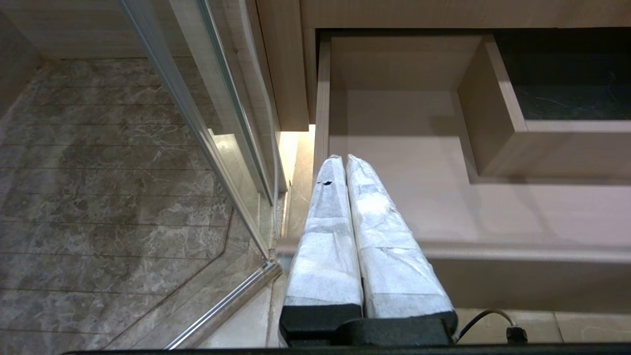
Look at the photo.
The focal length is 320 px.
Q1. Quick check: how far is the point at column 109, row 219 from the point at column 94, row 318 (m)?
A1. 0.210 m.

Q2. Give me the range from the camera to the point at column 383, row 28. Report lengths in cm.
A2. 48.6 cm.

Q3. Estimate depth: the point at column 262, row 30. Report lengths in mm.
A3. 444 mm.

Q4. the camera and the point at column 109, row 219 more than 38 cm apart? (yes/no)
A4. Yes.

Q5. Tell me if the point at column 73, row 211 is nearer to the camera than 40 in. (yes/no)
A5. Yes.

